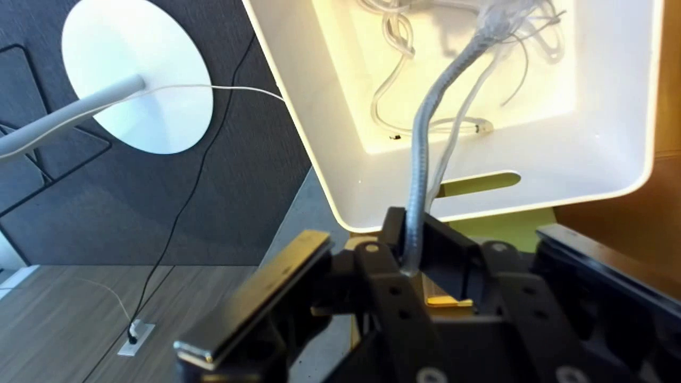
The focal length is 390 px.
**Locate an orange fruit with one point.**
This photo doesn't show any orange fruit.

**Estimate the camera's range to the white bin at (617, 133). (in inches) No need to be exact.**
14 inches or so.

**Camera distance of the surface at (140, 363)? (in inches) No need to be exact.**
Roughly 57 inches.

